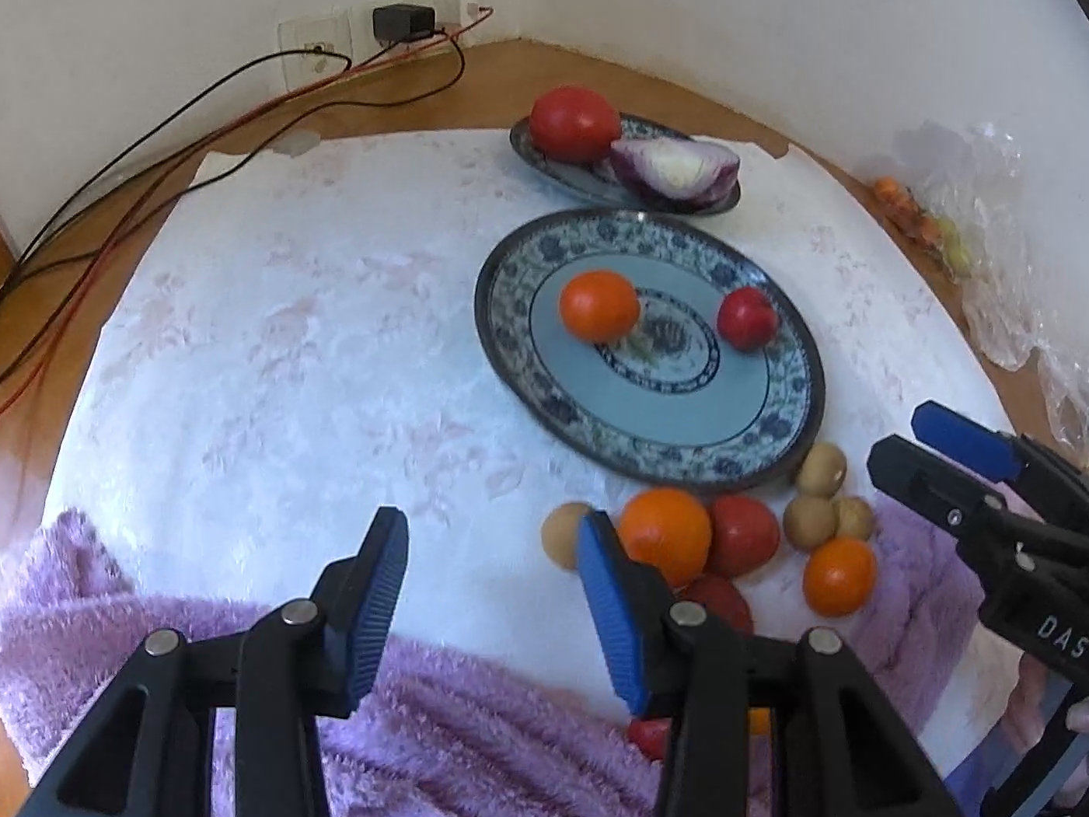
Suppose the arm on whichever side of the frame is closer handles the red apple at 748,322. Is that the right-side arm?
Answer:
yes
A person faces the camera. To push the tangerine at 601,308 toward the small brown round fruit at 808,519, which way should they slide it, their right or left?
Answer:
left
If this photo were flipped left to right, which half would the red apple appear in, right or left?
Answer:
left
